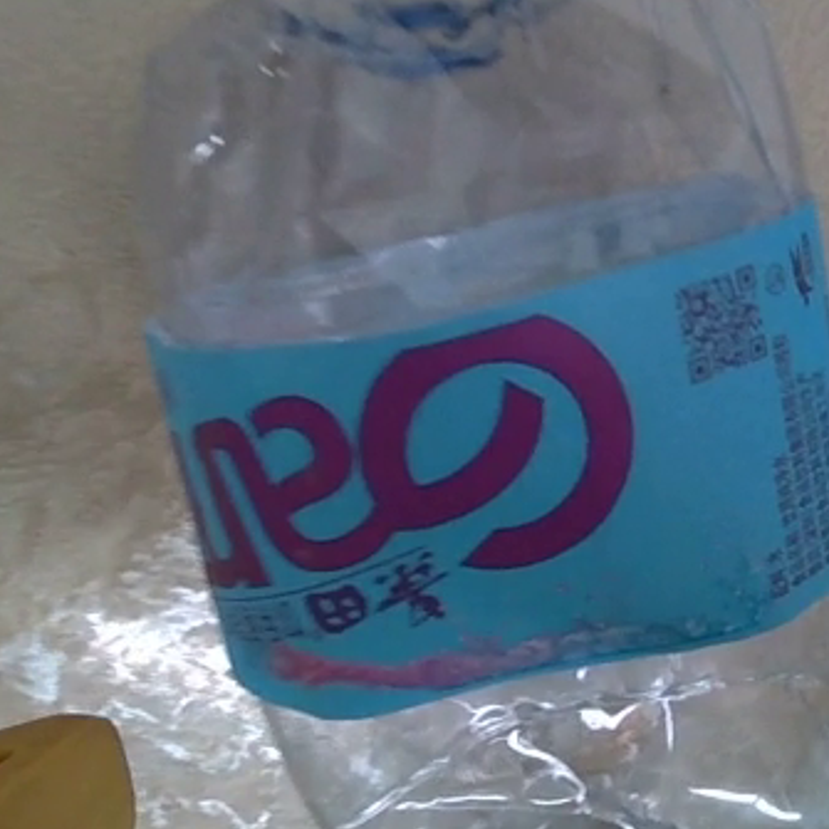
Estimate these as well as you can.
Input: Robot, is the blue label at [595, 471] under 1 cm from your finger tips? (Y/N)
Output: N
